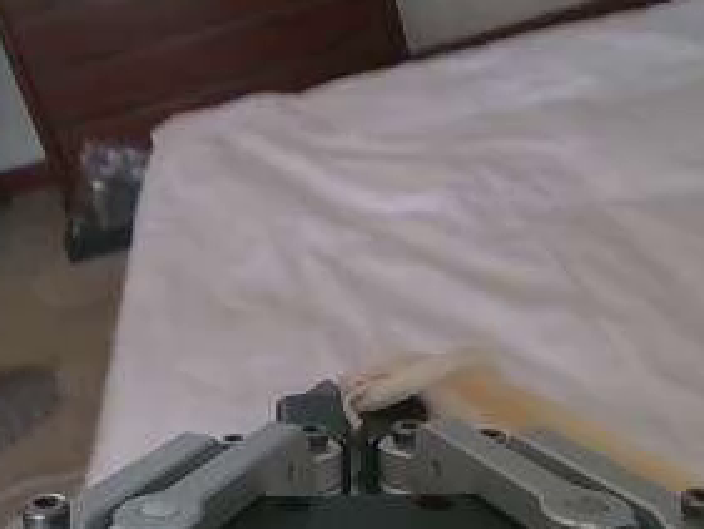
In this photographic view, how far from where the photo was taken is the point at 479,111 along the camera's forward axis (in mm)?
1285

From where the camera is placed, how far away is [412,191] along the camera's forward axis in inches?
43.43

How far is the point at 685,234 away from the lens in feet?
2.890

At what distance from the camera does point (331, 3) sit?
2.895m

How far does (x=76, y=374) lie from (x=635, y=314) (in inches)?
66.48

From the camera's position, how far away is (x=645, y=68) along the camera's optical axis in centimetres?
128.3

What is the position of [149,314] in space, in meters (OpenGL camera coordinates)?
(-0.206, -0.050, -1.000)

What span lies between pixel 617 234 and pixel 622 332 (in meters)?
0.170

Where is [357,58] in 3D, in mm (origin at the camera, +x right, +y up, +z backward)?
(15, 625, -2968)

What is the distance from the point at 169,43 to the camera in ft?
9.461

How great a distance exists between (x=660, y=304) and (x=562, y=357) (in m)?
0.097

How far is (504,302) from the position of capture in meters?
0.849

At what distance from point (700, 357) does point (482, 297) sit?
0.205m

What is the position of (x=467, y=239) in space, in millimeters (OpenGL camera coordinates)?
(112, 26, -976)

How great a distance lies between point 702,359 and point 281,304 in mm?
388

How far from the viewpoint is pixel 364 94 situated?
4.757 feet

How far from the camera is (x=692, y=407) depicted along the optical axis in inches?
26.21
